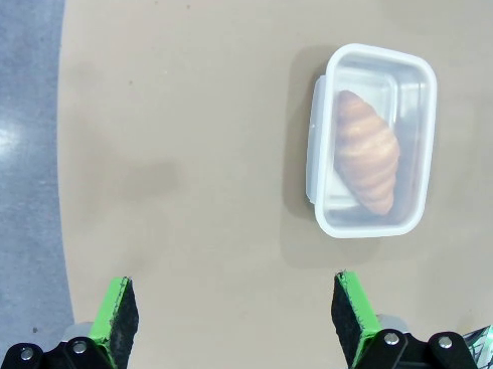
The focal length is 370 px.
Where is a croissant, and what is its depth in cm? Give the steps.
Position in the image: (368, 151)
Edge pixels: (366, 209), (368, 103)
Span in pixels = sqrt((368 - 366)^2 + (209 - 103)^2) = 106 px
Actual span: about 12.6 cm
Depth = focal length * actual span / span in pixels = 370 * 12.6 / 106 = 44.0 cm
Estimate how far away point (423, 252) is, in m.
0.47
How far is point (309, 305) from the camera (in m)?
0.44
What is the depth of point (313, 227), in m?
0.42
